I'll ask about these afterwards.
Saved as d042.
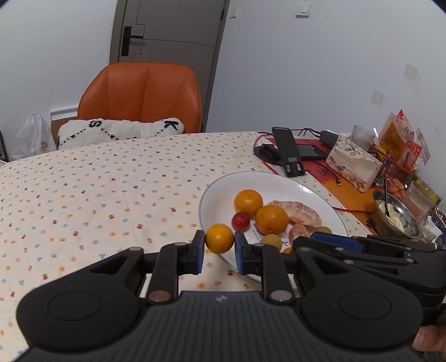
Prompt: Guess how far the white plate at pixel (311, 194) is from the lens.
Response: around 12.3 inches

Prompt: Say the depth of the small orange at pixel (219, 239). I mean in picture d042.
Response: around 5.7 inches

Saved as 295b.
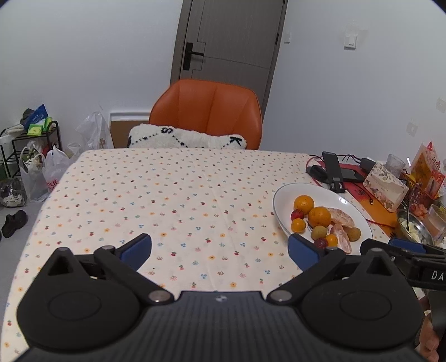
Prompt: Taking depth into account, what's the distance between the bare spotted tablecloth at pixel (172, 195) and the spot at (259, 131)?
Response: around 20.5 inches

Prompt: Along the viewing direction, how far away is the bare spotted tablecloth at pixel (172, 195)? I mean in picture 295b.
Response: around 14.7 inches

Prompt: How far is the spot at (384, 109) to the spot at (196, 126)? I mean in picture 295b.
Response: around 36.5 inches

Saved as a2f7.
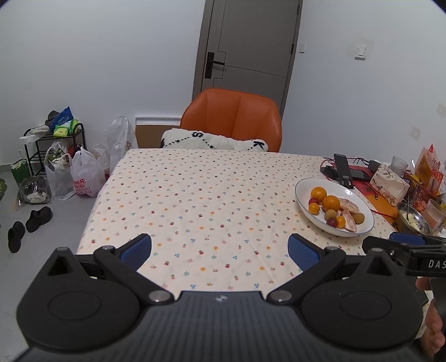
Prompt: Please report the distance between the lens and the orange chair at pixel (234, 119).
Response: around 38.1 inches

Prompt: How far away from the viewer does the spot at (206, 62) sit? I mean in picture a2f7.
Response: around 59.2 inches

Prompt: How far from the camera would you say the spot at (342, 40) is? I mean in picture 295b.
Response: around 34.1 inches

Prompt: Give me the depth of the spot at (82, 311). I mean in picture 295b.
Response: around 1.7 inches

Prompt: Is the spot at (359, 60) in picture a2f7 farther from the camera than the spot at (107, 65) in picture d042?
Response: no

